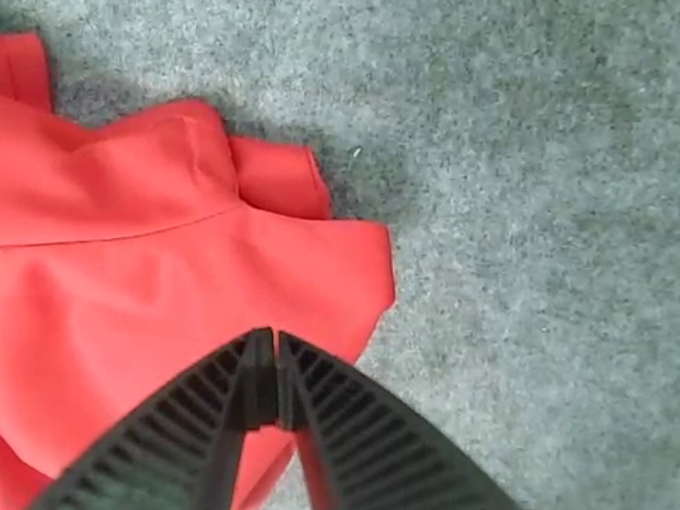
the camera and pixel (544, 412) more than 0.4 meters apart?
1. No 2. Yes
1
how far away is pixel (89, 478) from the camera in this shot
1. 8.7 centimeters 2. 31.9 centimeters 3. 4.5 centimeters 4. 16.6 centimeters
1
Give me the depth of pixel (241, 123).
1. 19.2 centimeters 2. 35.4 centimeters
1
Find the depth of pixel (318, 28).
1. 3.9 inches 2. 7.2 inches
2
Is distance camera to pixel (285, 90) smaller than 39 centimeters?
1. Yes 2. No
1
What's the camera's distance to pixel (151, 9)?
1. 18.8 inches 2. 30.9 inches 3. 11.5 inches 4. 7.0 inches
4
